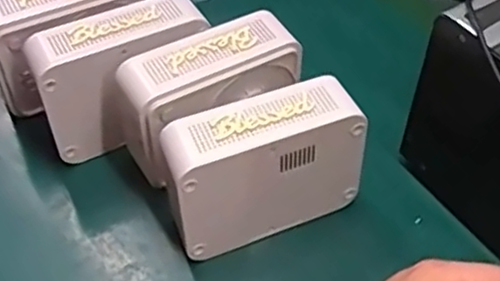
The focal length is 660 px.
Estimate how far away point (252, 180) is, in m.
0.420
